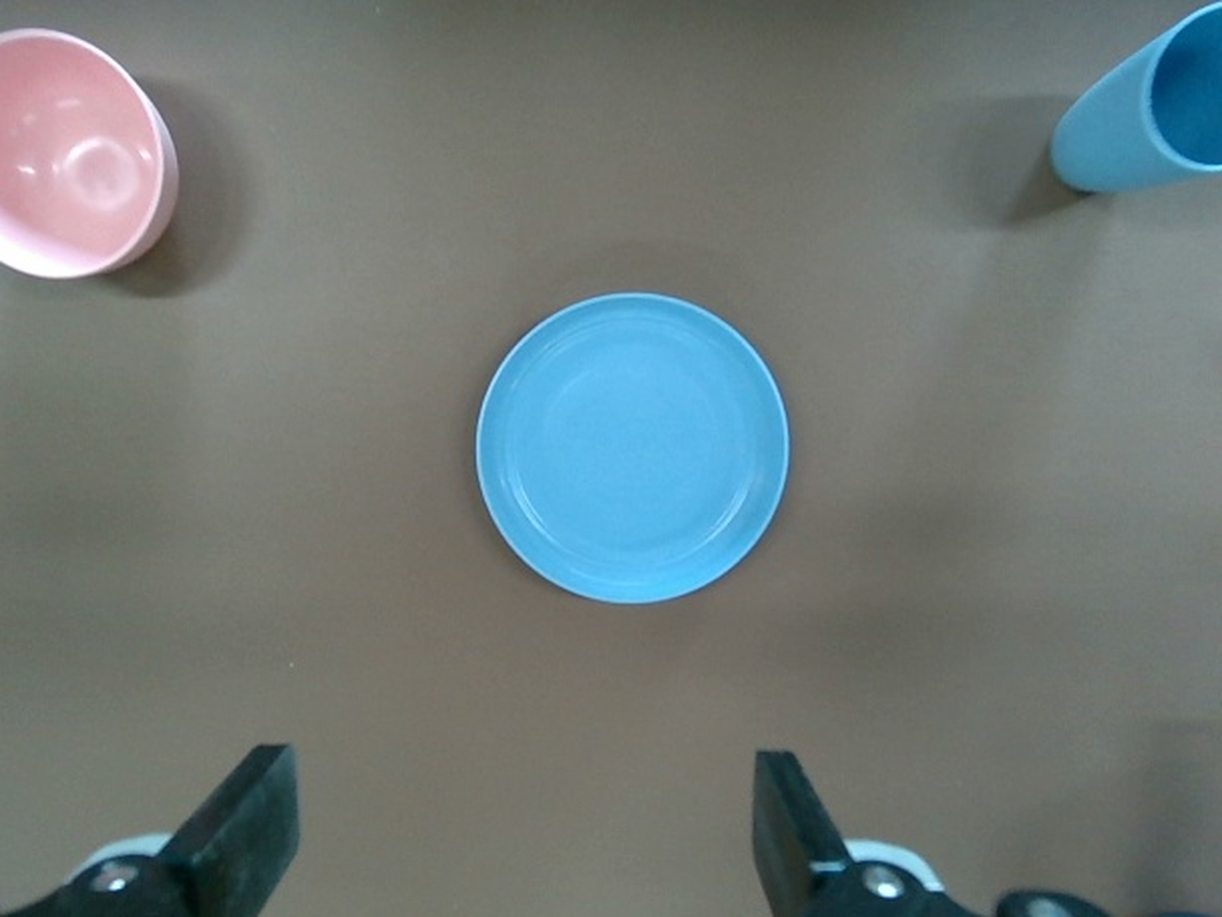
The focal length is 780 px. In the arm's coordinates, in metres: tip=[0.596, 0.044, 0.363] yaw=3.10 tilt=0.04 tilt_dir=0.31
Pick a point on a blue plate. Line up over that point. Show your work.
Blue plate: at (634, 427)
Spot straight below the gripper: (582, 506)
Error right in the image ≈ 0.034 m
Error up in the image ≈ 0.051 m
Image right, in the arm's axes = (cos(yaw), sin(yaw)) = (cos(3.10), sin(3.10)) = (-0.999, 0.042)
Image up, in the arm's axes = (-sin(yaw), cos(yaw)) = (-0.042, -0.999)
Move = error right × image right + error up × image up = 0.034 × (-0.999, 0.042) + 0.051 × (-0.042, -0.999) = (-0.036, -0.050) m
Goal = tip + move = (0.596, 0.044) + (-0.036, -0.050) = (0.560, -0.006) m
Distance to move = √((-0.036)² + (-0.050)²) = 0.062 m
Lined up already (within 0.02 m)? 0.062 ≥ 0.02, so no
